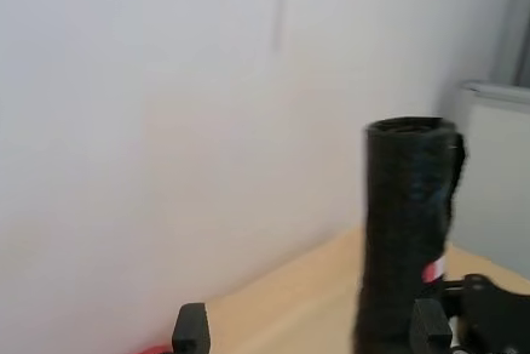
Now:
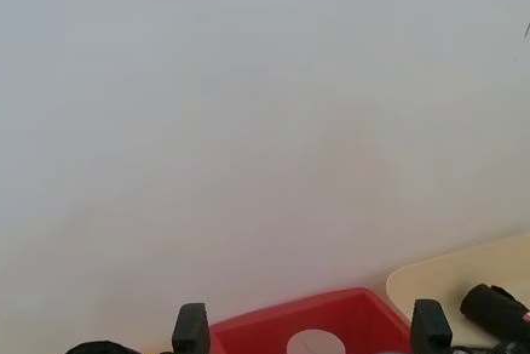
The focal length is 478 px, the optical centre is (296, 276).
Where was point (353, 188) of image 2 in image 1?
[115, 239]
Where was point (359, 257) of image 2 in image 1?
[147, 308]
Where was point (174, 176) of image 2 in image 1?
out of view
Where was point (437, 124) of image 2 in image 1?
[200, 151]
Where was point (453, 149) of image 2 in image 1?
[226, 174]
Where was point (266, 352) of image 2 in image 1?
out of view
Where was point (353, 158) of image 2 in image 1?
[104, 206]
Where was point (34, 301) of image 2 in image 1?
out of view
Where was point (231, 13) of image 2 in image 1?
out of view
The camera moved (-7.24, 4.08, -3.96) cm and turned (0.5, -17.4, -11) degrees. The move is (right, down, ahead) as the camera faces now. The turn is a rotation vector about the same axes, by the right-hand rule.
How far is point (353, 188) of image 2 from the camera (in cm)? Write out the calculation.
Match in image 1: (115, 239)
Lens distortion: small
Without the rotation = (115, 239) rotated by (-0.5, 17.4, 11) degrees = (276, 227)
Disparity in x = 276 - 353 = -77 px
Pixels from centre = 276 - 296 = -20 px
Depth = (focal length * move right - pixels from centre * move ahead) / disparity = (478 * (-7.24) - (-20) * (-3.96)) / (-77) = (-3460.72 - 79.2) / (-77) = -3539.92 / (-77) = 46.0 cm
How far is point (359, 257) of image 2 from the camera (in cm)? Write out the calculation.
Match in image 1: (147, 308)
Lens distortion: small
Without the rotation = (147, 308) rotated by (-0.5, 17.4, 11) degrees = (292, 296)
Disparity in x = 292 - 359 = -67 px
Pixels from centre = 292 - 296 = -4 px
Depth = (focal length * move right - pixels from centre * move ahead) / disparity = (478 * (-7.24) - (-4) * (-3.96)) / (-67) = (-3460.72 - 15.84) / (-67) = -3476.56 / (-67) = 51.9 cm
